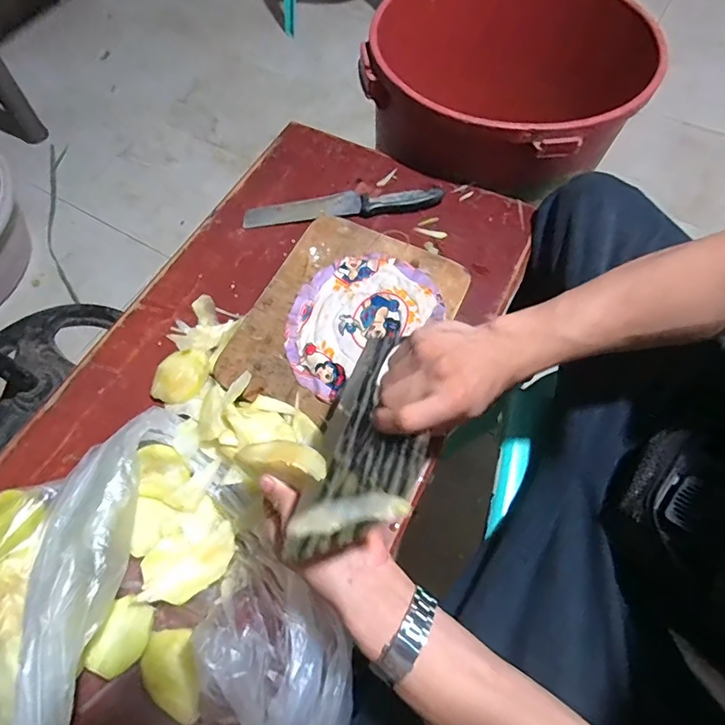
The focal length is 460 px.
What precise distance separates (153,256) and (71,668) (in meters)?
0.986

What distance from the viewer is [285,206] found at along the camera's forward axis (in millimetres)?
688

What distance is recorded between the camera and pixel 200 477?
488mm

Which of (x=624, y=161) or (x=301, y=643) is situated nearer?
(x=301, y=643)

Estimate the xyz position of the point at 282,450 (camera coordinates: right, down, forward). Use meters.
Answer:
(-0.065, 0.070, 0.369)

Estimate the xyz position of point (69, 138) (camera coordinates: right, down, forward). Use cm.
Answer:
(-87.2, -66.7, 131.2)

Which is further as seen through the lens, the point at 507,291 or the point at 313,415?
the point at 507,291

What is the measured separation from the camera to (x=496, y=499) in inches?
21.28

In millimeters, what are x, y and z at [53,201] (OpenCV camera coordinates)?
(-885, -462, 1265)

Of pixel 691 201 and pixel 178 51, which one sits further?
pixel 178 51

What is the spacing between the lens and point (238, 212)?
693 mm

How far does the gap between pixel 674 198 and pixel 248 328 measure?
1264mm

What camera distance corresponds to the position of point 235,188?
72.3cm

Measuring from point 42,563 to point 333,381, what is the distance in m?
0.320

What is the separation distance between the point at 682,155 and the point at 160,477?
146.4 cm

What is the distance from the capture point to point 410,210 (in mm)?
689

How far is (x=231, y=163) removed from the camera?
4.528ft

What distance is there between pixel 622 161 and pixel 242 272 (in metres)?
1.117

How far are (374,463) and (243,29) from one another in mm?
1833

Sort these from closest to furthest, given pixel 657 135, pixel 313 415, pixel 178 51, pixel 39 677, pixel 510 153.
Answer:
pixel 39 677 < pixel 313 415 < pixel 510 153 < pixel 657 135 < pixel 178 51

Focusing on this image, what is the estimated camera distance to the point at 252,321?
58.0cm

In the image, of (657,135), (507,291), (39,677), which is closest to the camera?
(39,677)

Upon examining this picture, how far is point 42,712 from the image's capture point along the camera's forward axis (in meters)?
0.320
